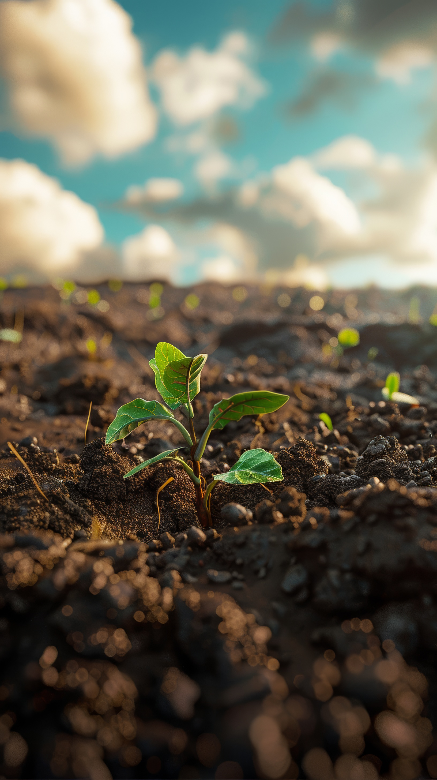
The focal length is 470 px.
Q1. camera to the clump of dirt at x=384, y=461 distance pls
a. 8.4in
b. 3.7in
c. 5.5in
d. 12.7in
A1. d

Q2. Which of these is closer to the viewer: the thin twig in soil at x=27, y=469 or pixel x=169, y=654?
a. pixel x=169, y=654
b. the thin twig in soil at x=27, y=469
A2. a

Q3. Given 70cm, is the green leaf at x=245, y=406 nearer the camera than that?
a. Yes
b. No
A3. a

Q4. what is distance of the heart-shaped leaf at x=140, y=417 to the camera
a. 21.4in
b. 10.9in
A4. b

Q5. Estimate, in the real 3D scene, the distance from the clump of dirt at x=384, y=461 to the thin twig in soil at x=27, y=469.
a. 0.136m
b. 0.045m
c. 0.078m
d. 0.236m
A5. d

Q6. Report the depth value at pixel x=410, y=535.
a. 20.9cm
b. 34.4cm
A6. a

